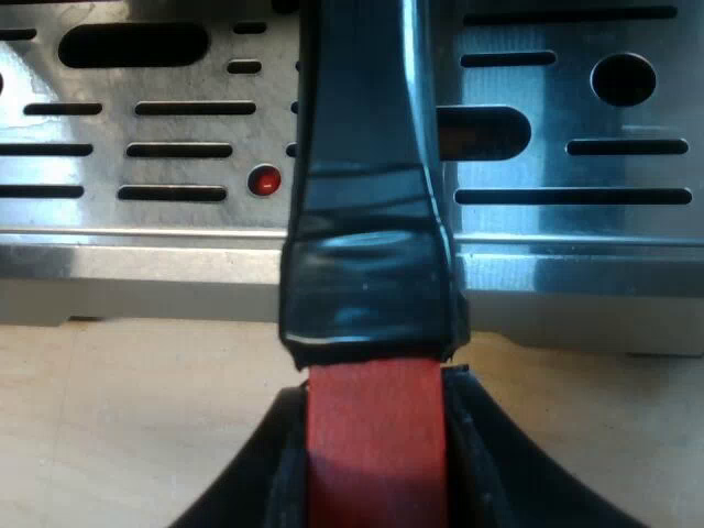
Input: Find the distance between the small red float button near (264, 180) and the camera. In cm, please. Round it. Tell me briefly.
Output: The camera is 22 cm from the small red float button near (264, 180).
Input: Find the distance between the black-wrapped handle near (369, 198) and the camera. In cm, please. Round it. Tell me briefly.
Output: The camera is 11 cm from the black-wrapped handle near (369, 198).
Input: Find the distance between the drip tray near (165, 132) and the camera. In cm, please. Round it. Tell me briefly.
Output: The camera is 23 cm from the drip tray near (165, 132).
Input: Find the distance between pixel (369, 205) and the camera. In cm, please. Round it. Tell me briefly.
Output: The camera is 11 cm from pixel (369, 205).
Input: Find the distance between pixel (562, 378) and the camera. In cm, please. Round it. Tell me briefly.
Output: The camera is 24 cm from pixel (562, 378).
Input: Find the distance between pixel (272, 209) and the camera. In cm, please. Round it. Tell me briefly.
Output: The camera is 21 cm from pixel (272, 209).
